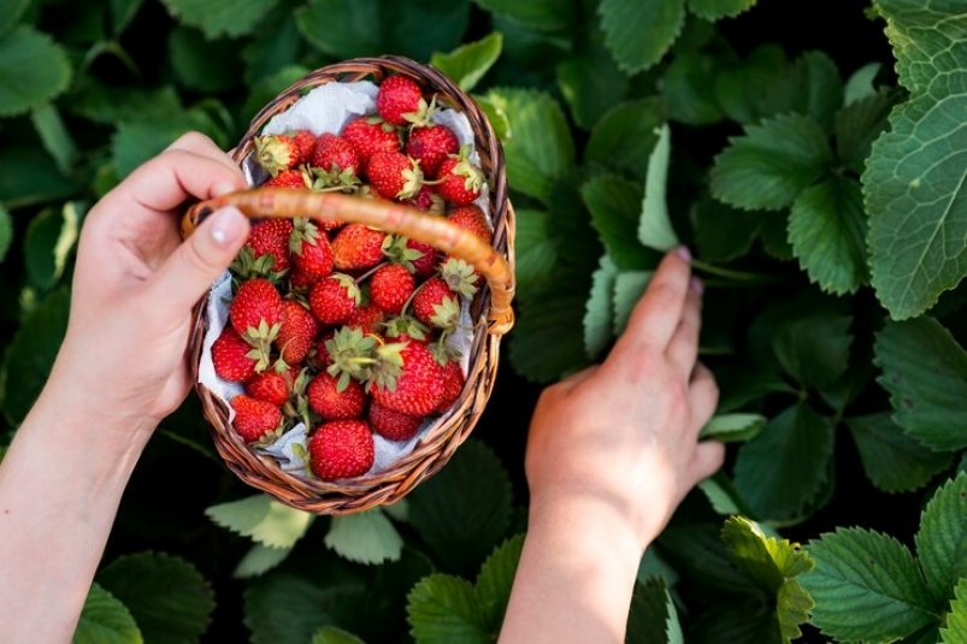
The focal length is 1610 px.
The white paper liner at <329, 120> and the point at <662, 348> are 20 cm apart.
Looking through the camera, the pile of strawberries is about 72 cm away.
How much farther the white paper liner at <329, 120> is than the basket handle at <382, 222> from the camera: 14 cm.
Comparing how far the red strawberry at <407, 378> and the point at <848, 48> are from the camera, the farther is the point at <848, 48>.
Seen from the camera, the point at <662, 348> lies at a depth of 80 cm.
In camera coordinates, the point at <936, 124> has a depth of 72 cm.
